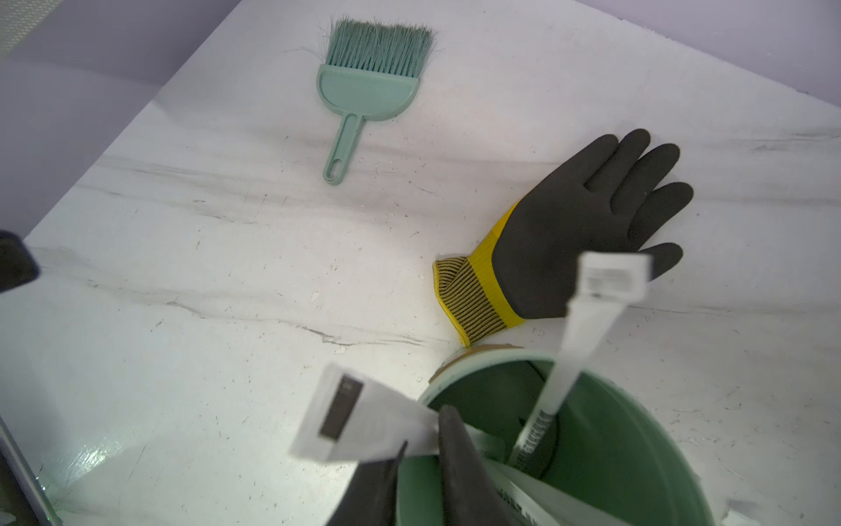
To set a cup at the far left of the pair in the image, next to which object should it go, the leaning straw at [587, 313] or the green hand brush at [369, 87]?
[1] the leaning straw
[2] the green hand brush
2
If you edit the photo so the green hand brush at [369, 87] and the leaning straw at [587, 313] trade places, would the green hand brush at [369, 87] then be on the left or right of the leaning straw at [587, 313]?
[1] left
[2] right
2
Is the claim 'the green hand brush at [369, 87] is nearer the camera than the leaning straw at [587, 313]' false?
[1] yes
[2] no
1
Which of the leaning straw at [587, 313] or the pinched straw at [365, 426] sits with a smaller gap to the image's lower border?
[1] the leaning straw
[2] the pinched straw
2
A robot ignoring depth compares the image sizes of the pinched straw at [365, 426] and the green hand brush at [369, 87]. Would it underestimate or overestimate the true size of the pinched straw at [365, 426] relative to the green hand brush at [369, 87]?
[1] underestimate
[2] overestimate
2
